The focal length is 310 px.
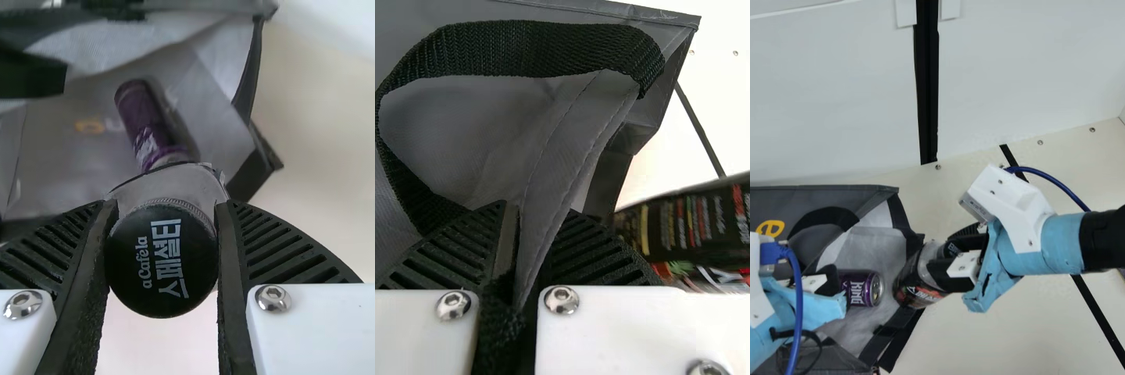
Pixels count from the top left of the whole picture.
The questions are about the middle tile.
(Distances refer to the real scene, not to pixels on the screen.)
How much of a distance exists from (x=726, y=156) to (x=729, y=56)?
0.27 metres

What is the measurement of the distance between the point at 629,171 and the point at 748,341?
0.27 m

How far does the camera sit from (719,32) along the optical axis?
23.92 inches

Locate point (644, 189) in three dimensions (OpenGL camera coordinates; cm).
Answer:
(11.4, -0.3, -43.3)

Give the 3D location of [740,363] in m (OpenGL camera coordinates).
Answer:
(0.222, -0.219, -0.392)

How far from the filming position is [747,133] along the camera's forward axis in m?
0.58

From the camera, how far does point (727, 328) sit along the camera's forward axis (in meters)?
0.40

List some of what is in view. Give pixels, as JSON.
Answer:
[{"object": "black handle", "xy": [523, 48]}]

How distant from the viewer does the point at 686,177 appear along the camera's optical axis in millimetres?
475

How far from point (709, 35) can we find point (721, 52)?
6.5 cm

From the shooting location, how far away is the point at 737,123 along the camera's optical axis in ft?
1.89

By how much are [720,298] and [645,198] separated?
0.541ft

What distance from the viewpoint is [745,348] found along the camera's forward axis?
403 millimetres

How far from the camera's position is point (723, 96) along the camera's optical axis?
592mm

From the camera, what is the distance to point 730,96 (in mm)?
601
